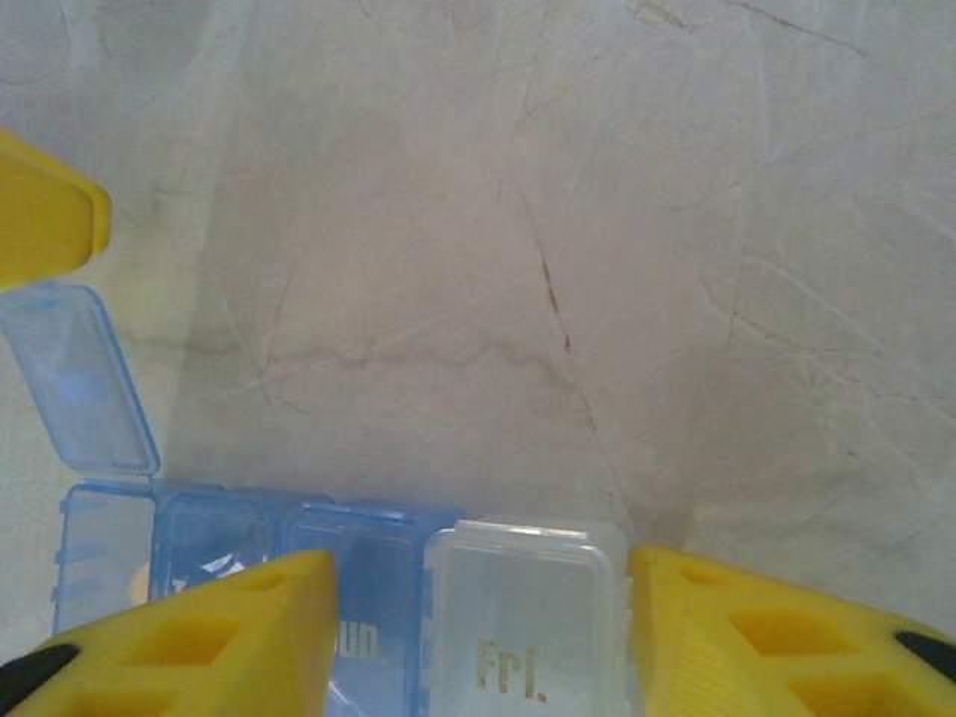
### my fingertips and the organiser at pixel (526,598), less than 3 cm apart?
yes

